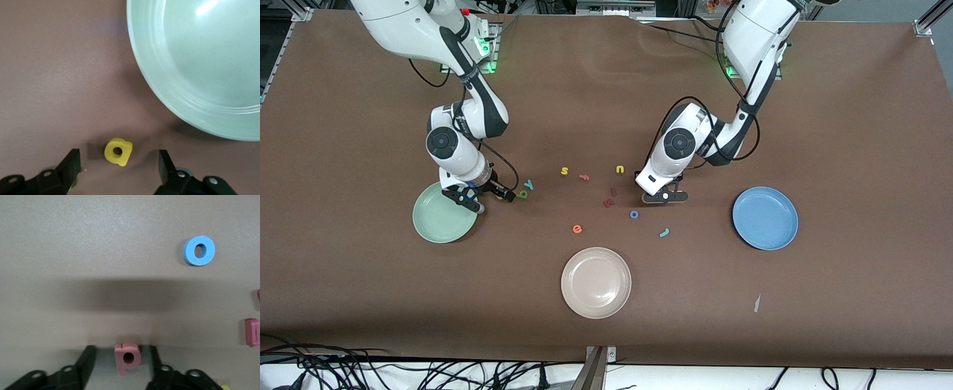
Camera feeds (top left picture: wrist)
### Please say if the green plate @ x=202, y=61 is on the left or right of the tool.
My answer: right.

